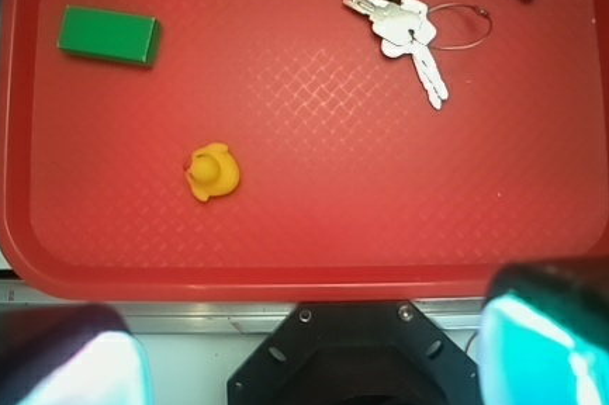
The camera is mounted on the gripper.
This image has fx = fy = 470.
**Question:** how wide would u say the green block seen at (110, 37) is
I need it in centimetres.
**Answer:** 3.0 centimetres

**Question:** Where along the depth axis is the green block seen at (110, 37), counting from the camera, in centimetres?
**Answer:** Looks like 27.7 centimetres.

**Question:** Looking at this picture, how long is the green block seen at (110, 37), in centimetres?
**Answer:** Best guess, 6.1 centimetres.

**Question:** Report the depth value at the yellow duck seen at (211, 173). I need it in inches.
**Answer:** 10.4 inches from the camera.

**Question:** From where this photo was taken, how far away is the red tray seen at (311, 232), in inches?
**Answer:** Approximately 11.3 inches.

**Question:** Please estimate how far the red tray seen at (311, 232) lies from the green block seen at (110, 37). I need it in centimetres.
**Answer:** Approximately 17.1 centimetres.

